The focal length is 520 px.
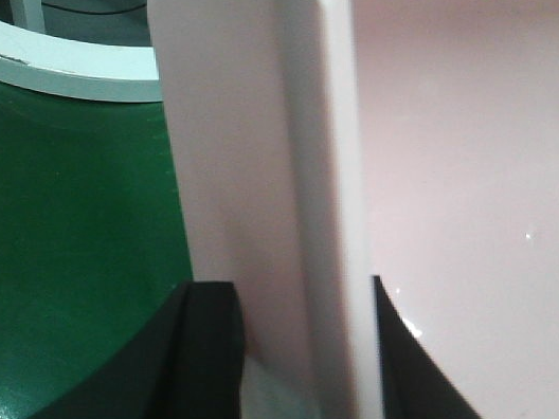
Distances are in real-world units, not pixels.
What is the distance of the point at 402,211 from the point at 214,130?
0.113 m

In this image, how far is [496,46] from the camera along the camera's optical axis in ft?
0.756

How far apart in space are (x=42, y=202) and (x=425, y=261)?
28.9cm

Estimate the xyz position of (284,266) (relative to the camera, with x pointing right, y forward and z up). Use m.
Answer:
(0.001, 0.094, -0.010)

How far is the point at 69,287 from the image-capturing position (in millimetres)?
358

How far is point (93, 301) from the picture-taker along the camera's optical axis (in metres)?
0.364

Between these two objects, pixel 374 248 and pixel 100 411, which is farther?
pixel 374 248

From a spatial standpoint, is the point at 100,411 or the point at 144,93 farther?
the point at 144,93

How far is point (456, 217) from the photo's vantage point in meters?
0.213

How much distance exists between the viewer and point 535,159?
23.1 centimetres

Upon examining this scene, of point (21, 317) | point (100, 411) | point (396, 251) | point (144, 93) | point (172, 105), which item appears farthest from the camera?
point (144, 93)

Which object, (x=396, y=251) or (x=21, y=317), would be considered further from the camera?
(x=21, y=317)

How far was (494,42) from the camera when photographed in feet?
0.757

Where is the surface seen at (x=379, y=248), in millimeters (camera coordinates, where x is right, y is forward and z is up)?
(40, 211, -15)

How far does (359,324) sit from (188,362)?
29 millimetres

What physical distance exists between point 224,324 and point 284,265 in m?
0.015

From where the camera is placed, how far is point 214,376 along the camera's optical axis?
0.084 metres

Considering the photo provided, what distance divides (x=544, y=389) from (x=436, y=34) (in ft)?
0.509

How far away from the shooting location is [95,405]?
73mm

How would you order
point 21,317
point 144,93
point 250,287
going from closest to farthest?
point 250,287 < point 21,317 < point 144,93

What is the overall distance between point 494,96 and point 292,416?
0.585 feet

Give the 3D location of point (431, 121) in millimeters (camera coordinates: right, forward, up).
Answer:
(62, 213, 36)

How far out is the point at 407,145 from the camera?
211mm
